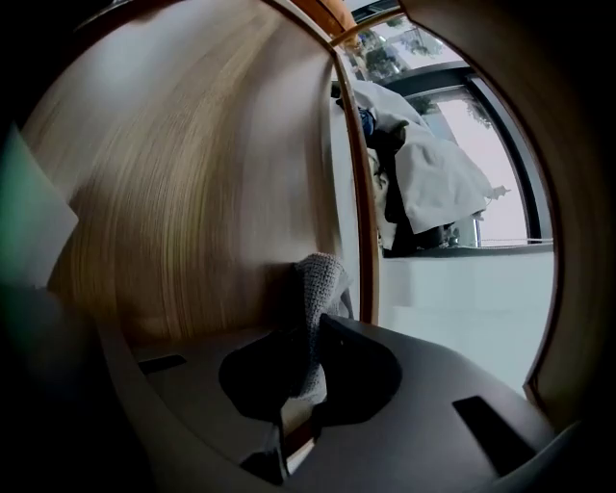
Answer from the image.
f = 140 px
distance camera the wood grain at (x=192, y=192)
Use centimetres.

5.8 centimetres.

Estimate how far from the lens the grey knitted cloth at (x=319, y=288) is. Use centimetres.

Roughly 10.0 centimetres from the viewpoint.

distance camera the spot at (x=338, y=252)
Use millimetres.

Approximately 168 millimetres.

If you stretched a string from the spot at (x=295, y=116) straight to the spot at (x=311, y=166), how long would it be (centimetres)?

It's about 6.1 centimetres.

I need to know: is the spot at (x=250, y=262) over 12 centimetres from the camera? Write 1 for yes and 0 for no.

0

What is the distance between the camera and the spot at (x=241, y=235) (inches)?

Roughly 3.1 inches from the viewpoint.

